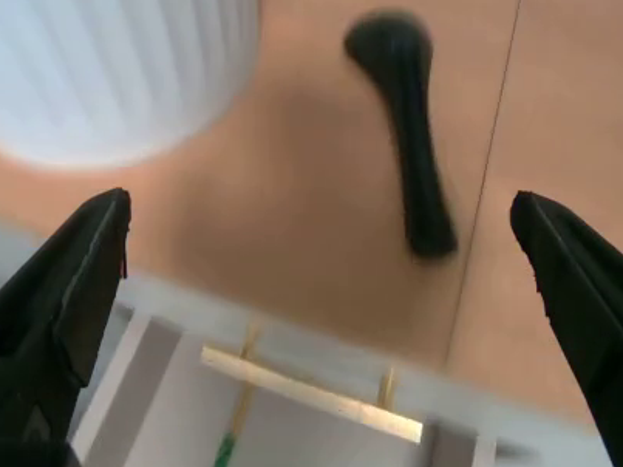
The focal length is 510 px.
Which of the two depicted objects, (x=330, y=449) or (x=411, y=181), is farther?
(x=330, y=449)

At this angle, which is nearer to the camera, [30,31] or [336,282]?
[30,31]

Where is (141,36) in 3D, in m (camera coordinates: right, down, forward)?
(-0.061, -0.071, 0.176)

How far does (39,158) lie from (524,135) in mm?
258

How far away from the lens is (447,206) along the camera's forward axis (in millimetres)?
262

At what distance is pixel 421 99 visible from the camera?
264 millimetres

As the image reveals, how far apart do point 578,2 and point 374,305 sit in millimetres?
273

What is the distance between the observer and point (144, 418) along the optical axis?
553mm

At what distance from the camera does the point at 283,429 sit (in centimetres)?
58.9

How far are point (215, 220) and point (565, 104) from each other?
0.217 m

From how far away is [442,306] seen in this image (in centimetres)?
23.7

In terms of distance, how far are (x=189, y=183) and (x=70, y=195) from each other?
58 millimetres

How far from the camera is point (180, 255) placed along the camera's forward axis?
0.770ft

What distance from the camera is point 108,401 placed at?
0.445 meters

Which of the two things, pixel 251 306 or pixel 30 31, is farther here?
pixel 251 306

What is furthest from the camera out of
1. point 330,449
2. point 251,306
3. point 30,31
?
point 330,449

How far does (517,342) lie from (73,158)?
22.2 cm

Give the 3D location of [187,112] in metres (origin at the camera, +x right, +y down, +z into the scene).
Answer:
(-0.059, -0.057, 0.234)

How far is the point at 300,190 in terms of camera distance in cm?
25.7

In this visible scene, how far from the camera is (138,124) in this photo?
0.218 m

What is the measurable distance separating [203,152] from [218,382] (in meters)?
0.406

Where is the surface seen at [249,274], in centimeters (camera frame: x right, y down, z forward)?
(-2.9, 1.9, 23.5)

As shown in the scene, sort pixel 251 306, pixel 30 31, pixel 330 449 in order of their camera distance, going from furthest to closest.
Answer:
pixel 330 449, pixel 251 306, pixel 30 31
